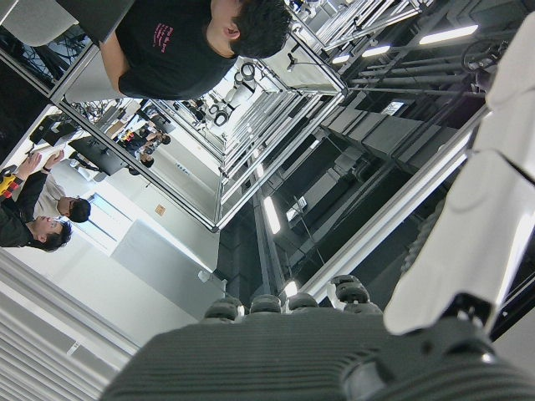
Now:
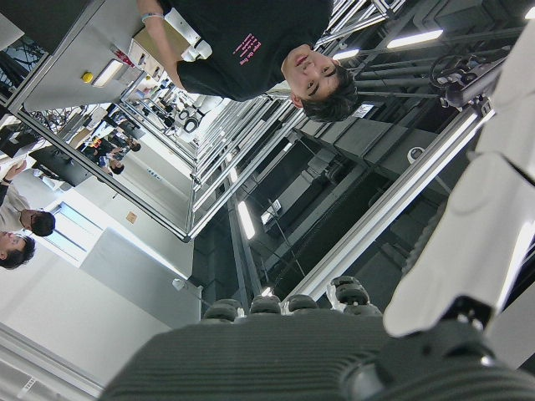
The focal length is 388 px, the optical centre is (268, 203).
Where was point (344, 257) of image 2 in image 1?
[372, 239]
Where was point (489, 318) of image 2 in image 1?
on the gripper
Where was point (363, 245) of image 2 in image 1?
[391, 227]
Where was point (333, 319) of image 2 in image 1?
on the gripper
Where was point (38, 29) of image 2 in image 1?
[89, 20]
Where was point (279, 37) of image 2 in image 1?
moved
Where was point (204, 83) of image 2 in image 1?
moved
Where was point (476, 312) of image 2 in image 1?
on the gripper
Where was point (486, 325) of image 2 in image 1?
on the gripper
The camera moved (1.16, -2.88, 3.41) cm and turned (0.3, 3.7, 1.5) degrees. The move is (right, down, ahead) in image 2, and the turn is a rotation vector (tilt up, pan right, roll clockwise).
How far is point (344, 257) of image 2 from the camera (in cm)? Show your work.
In image 1: (372, 239)
Lens distortion: small
Without the rotation = (372, 239) rotated by (-0.3, -3.7, -1.5) degrees = (347, 238)
Parallax in y = 238 − 257 = -19 px
Pixels from centre = 238 − 203 = 35 px
Depth = (focal length × move down − pixels from centre × move ahead) / parallax = (388 × (-2.88) − 35 × 3.41) / (-19) = (-1117.44 − 119.35) / (-19) = -1236.79 / (-19) = 65.1 cm
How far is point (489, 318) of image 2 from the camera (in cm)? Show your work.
In image 1: it moves with the camera, so can't triangulate
Depth ≈ 10.5 cm
